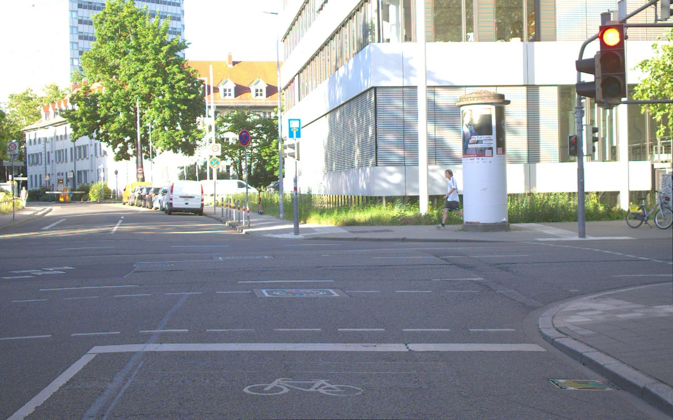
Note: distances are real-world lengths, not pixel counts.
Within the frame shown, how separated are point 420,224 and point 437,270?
19364mm

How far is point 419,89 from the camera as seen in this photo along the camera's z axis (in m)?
47.1

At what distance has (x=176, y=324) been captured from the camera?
43.6 ft

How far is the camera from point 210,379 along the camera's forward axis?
9576 mm

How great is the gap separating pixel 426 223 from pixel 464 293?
2325 centimetres

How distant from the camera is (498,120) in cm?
3605

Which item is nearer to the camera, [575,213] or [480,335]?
[480,335]

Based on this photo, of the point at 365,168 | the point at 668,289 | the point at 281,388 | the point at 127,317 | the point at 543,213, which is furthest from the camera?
the point at 365,168

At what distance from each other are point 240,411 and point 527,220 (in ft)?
107

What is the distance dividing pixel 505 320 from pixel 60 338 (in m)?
4.99

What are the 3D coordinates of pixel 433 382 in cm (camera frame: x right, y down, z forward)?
(79, 141, 961)

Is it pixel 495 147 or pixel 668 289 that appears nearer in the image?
pixel 668 289

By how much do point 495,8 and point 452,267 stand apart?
2797 cm

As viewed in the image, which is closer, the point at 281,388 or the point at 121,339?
the point at 281,388

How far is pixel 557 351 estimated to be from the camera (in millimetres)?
11507

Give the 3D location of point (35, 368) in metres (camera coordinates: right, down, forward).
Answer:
(-2.56, 1.39, 10.32)

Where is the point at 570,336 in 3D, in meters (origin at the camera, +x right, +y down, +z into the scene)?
(2.42, 1.33, 12.29)

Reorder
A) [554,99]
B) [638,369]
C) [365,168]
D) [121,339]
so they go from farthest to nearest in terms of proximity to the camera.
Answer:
[365,168], [554,99], [121,339], [638,369]

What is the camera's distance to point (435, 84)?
43.1 meters

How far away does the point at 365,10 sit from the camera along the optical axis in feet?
171

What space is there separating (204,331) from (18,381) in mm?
3037

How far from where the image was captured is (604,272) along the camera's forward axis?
20.0 meters

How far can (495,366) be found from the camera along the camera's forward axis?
34.5 feet
